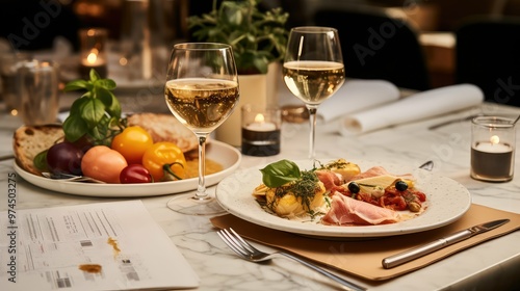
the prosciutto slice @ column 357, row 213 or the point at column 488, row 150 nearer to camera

I'd say the prosciutto slice @ column 357, row 213.

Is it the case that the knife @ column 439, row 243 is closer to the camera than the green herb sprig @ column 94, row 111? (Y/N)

Y.

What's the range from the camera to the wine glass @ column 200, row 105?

Its depth is about 129.6 centimetres.

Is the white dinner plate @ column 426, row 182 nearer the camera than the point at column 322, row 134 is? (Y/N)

Y.

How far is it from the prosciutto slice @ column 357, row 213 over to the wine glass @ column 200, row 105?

About 22.4 centimetres apart.

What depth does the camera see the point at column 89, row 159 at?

The point at column 89, row 159 sits about 141.2 centimetres away.

